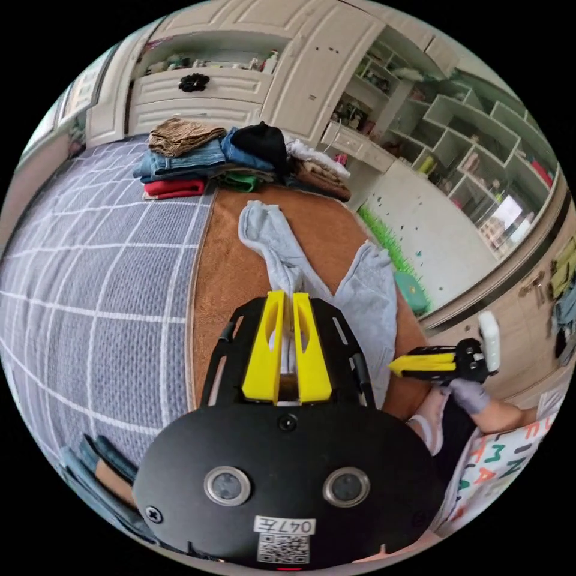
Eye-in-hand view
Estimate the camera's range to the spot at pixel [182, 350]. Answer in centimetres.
around 37.7 centimetres
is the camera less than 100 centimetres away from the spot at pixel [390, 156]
nope
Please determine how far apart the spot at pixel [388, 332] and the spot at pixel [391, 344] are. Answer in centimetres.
around 5.4 centimetres
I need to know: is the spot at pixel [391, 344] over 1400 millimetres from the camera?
nope
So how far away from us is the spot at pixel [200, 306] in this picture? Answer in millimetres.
around 461 millimetres
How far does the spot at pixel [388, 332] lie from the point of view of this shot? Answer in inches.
around 24.0 inches
